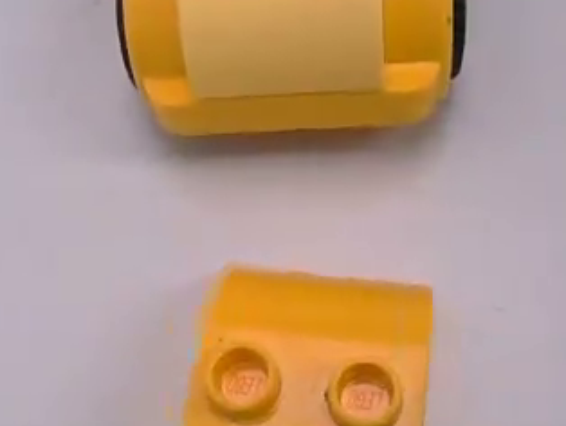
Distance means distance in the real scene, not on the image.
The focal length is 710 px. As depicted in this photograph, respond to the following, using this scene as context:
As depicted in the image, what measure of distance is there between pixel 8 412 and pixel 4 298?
2.1cm

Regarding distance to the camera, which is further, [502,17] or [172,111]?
[502,17]

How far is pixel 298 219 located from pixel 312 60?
3.1 cm

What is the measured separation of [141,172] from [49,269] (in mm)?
25

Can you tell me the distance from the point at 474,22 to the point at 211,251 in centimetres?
7.5

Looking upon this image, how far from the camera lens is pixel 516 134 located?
0.440ft

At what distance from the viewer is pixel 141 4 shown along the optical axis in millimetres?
115

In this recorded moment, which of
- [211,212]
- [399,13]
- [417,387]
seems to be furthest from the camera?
[211,212]

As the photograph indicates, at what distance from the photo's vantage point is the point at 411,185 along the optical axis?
131 mm

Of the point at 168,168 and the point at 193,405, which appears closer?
the point at 193,405

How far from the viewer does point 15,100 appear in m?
0.152

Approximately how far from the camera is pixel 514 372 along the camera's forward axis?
0.112m

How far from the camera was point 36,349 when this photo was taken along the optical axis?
123 millimetres

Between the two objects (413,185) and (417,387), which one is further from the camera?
(413,185)

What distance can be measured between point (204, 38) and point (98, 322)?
2.05 inches

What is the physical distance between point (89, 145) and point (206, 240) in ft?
0.112

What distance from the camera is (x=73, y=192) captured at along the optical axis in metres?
0.138

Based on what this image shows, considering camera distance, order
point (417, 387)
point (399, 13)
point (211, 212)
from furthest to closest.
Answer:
point (211, 212)
point (399, 13)
point (417, 387)

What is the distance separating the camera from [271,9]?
0.359ft

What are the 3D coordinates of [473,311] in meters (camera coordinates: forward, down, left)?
(0.118, 0.017, -0.032)

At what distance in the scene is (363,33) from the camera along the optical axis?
111 mm

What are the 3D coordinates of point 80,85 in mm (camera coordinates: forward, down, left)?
(152, -27, 43)

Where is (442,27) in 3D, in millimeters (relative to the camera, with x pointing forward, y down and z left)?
(114, -30, -26)
